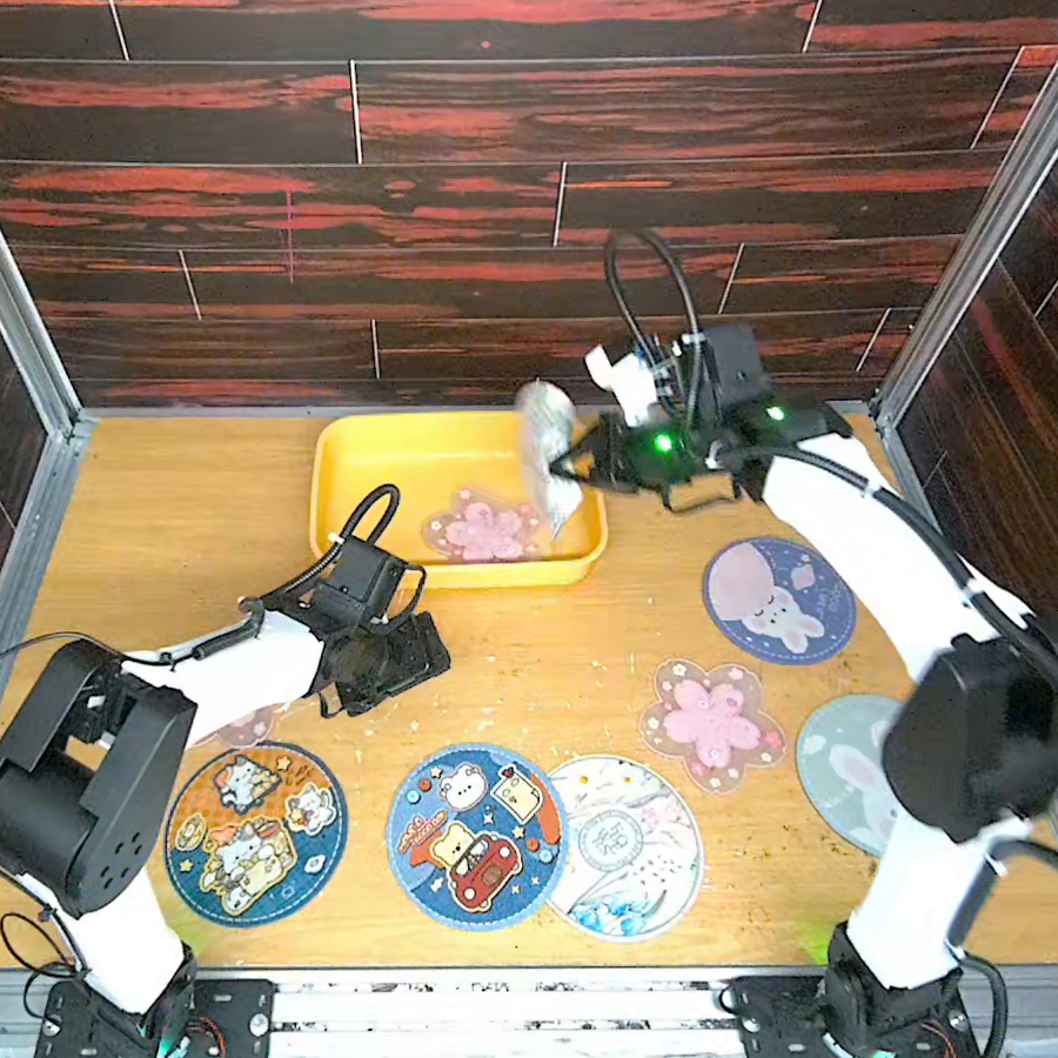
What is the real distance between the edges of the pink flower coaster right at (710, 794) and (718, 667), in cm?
14.0
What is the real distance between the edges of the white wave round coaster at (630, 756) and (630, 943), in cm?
17.5
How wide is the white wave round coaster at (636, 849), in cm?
13.5
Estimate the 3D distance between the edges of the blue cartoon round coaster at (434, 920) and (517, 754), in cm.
17.8
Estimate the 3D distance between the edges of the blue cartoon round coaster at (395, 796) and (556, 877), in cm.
17.5
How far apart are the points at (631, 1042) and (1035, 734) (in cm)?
45.4
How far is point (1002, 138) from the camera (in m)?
0.94
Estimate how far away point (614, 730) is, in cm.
92.0
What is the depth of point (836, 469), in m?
0.58
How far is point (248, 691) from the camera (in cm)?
59.3
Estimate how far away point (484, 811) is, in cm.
86.5
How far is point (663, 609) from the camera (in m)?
1.02
